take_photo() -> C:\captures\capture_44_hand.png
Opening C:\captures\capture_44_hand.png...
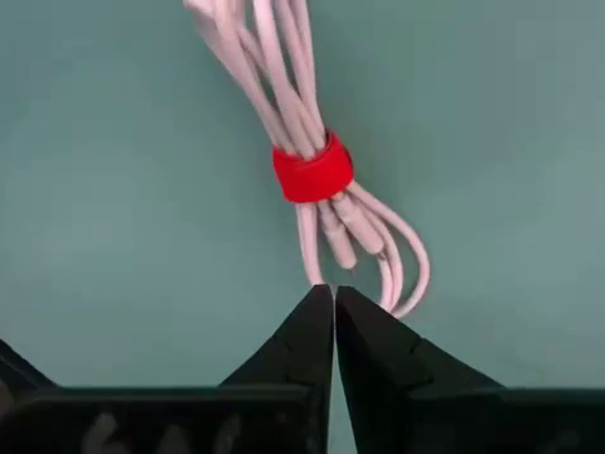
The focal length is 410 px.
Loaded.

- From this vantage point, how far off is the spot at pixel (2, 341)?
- ~184 mm.
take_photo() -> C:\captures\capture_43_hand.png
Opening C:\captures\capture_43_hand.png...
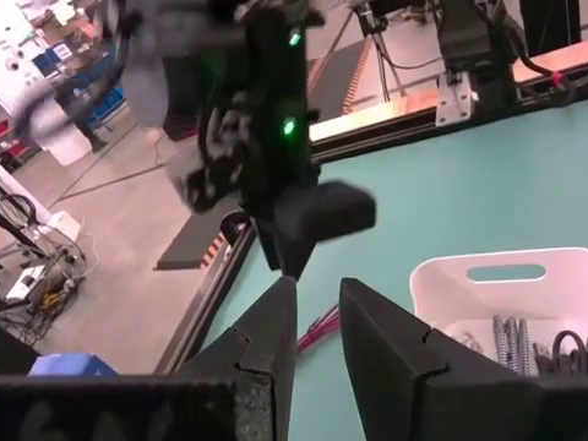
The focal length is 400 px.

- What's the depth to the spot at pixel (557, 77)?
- ~539 mm.
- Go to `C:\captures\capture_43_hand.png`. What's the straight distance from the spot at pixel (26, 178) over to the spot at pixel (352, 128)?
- ~5643 mm.
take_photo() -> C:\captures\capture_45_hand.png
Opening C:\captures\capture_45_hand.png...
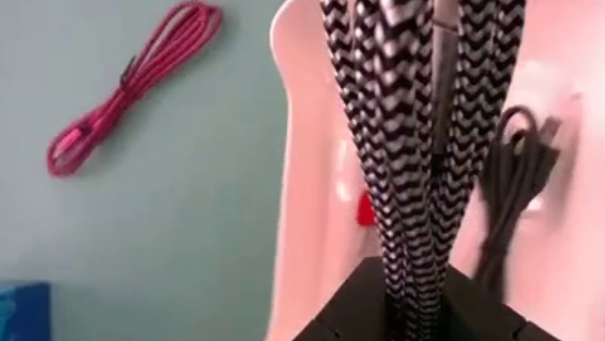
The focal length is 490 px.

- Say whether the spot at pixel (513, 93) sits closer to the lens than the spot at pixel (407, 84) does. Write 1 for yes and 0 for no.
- 0
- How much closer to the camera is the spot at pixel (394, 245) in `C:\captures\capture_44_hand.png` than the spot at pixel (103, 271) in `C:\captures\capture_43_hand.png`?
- 2575 mm.
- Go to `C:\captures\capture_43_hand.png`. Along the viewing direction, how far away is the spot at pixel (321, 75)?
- ~3302 mm.
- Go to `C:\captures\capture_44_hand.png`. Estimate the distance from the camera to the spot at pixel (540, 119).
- ~123 mm.
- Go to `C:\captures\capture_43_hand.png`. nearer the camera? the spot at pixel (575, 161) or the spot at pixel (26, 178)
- The spot at pixel (575, 161).
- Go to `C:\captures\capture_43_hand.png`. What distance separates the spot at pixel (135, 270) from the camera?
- ~2504 mm.
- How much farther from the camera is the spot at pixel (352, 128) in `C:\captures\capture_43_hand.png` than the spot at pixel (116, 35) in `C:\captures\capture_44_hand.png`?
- 643 mm.
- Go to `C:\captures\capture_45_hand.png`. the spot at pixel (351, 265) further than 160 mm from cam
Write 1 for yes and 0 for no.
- 1
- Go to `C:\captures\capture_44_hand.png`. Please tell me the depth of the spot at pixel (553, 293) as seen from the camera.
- ~162 mm.
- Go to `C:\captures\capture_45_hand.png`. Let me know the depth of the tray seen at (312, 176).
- ~253 mm.
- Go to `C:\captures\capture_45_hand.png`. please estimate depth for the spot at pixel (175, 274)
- ~315 mm.
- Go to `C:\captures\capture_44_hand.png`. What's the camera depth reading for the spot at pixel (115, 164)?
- ~134 mm.
